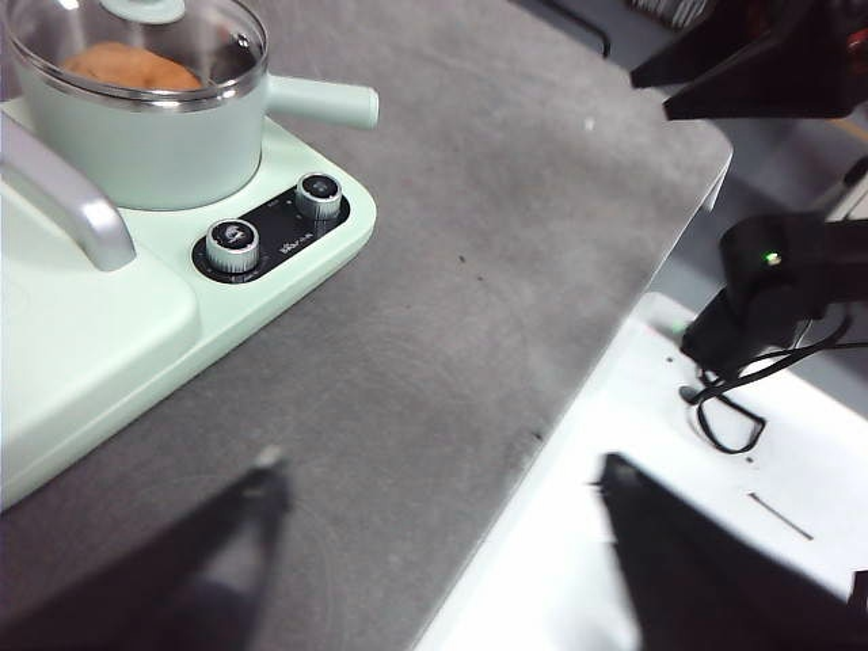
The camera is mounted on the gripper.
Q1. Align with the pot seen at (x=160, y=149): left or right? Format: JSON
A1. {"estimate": "left"}

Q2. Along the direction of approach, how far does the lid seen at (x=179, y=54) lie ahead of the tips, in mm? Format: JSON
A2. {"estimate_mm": 334}

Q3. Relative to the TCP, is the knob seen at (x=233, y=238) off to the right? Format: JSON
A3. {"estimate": false}

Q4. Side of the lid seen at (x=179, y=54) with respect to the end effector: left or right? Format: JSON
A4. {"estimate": "left"}

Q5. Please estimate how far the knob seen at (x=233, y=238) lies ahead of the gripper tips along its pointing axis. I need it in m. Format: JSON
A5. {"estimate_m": 0.295}

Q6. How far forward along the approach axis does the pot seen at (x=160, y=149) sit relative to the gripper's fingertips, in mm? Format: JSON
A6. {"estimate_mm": 295}

